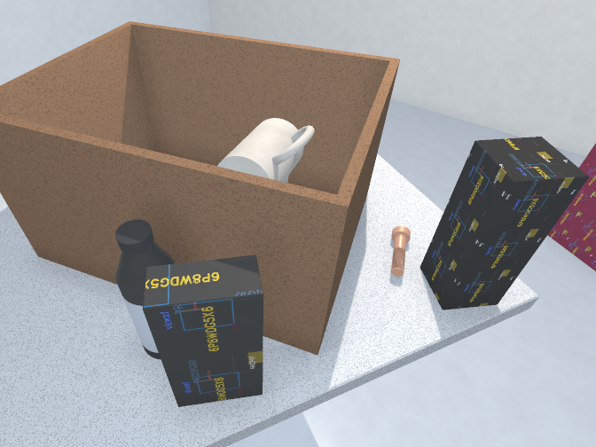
The estimated distance from the box at column 207, row 327 to the bolt at column 399, row 250 is 0.320 metres.
Measured from the camera, the box at column 207, row 327 is 0.298 metres away.
The photo places point column 93, row 242 at a depth of 0.437 metres.
The actual distance between point column 561, row 157 and point column 93, row 242 is close to 0.496 metres.
Looking through the camera, the bolt at column 399, row 250 is about 0.540 metres away.
As the crow flies, point column 342, row 285 to point column 226, row 163 is 0.223 metres.
Point column 560, row 80 appears at a camera distance of 2.417 metres.
Measured from the camera, point column 561, row 157 is 0.395 metres away.
